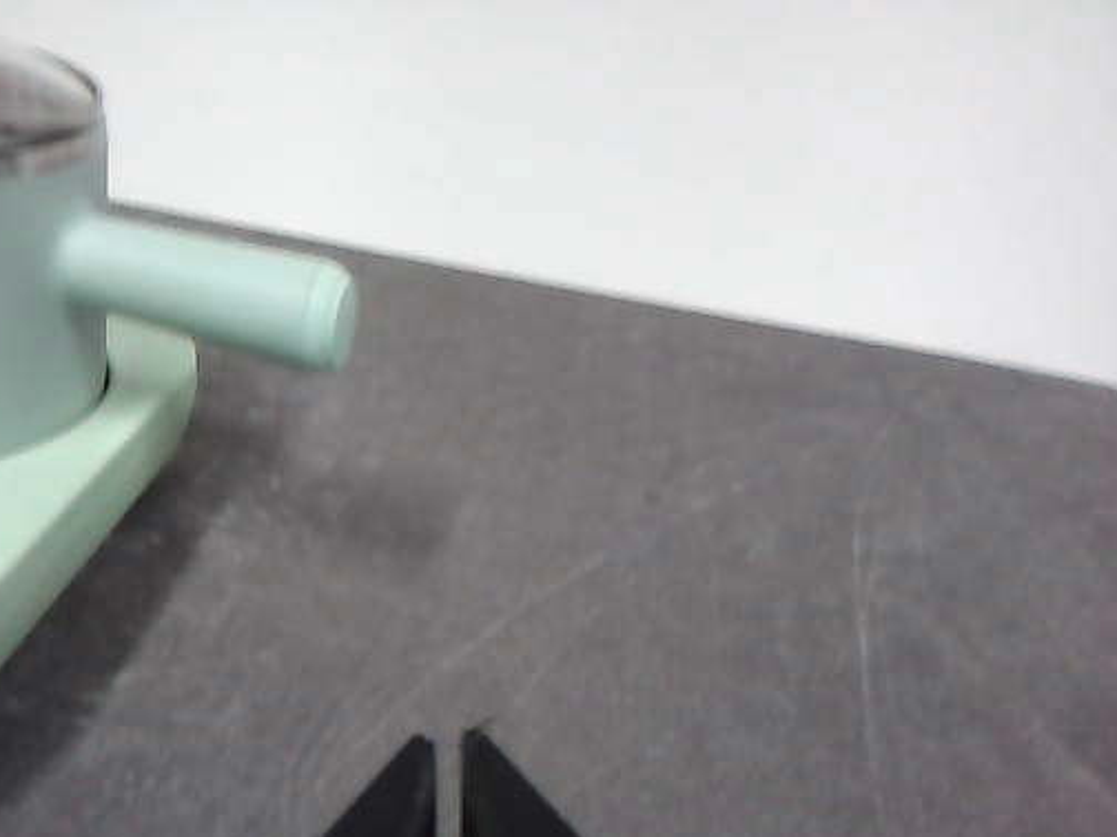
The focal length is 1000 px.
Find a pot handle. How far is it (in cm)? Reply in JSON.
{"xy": [213, 282], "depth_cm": 28.1}
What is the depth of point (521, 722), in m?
0.32
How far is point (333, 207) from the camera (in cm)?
69.9
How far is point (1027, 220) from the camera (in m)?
0.64
